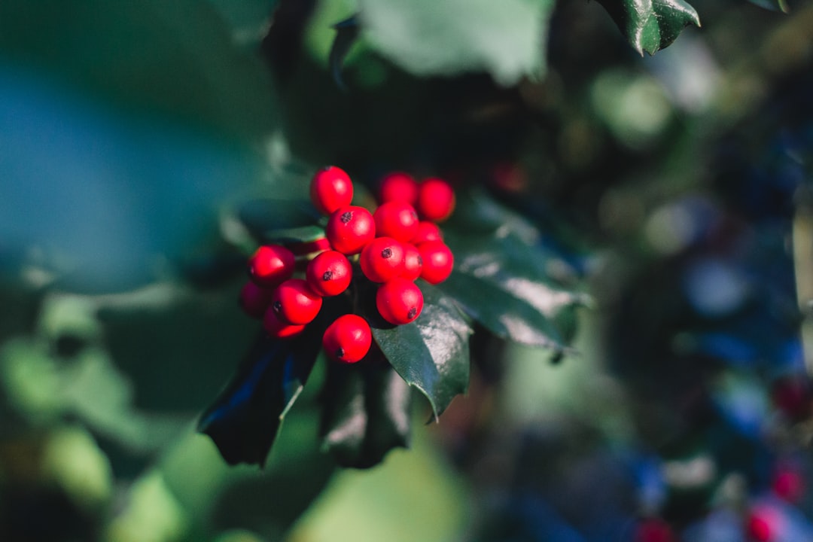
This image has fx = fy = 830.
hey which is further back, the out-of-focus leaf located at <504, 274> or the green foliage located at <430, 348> out-of-focus leaf
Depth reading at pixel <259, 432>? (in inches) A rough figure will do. 6
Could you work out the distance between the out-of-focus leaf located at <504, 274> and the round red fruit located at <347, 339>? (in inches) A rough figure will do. 2
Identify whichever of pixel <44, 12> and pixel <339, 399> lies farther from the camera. pixel <44, 12>
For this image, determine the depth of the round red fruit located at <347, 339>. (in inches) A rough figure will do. 6
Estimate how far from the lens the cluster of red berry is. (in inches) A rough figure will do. 6
